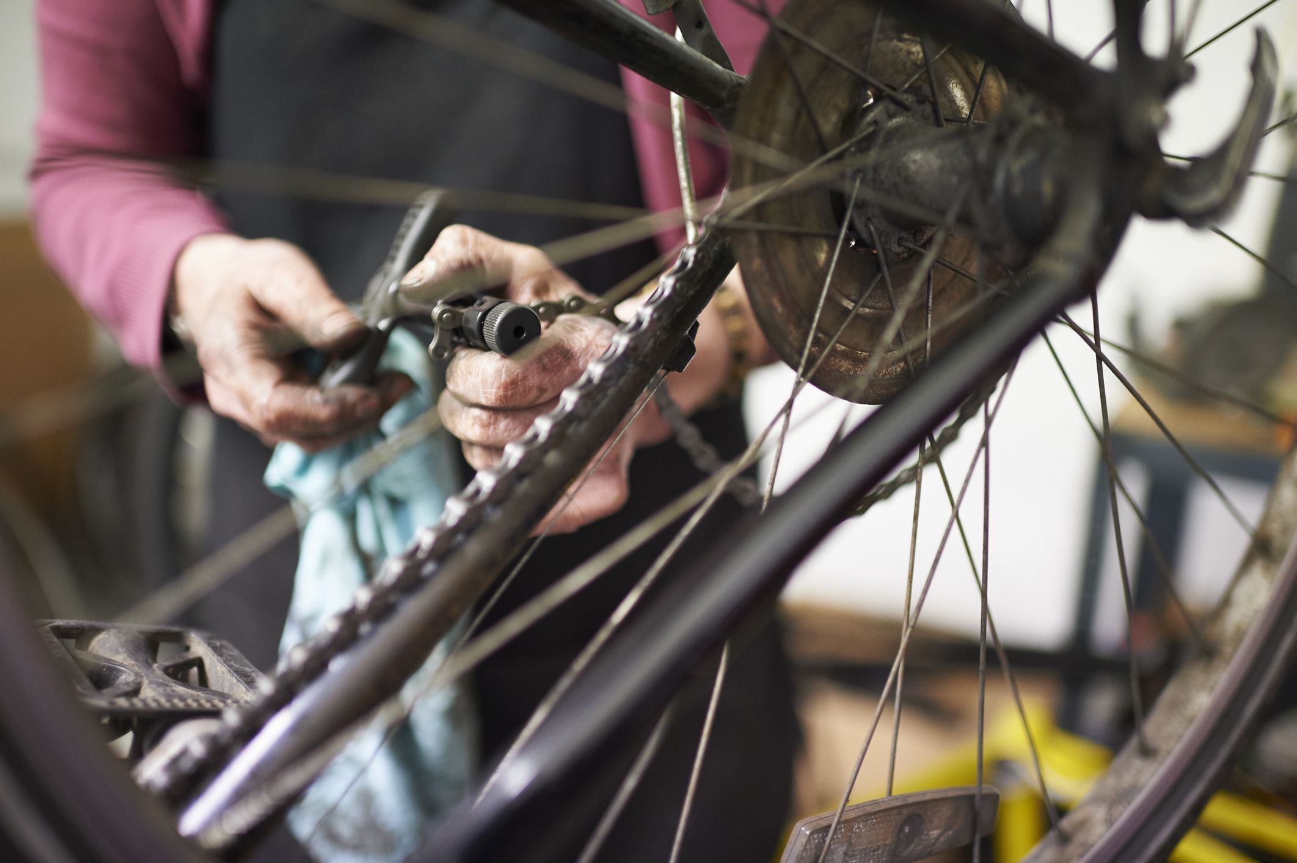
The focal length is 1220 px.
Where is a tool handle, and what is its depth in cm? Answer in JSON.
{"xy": [385, 285], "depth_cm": 58.5}
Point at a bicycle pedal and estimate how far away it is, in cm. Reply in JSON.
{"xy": [149, 670], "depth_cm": 51.2}
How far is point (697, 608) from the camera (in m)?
0.441
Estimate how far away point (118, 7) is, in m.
0.769
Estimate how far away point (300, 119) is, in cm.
75.0
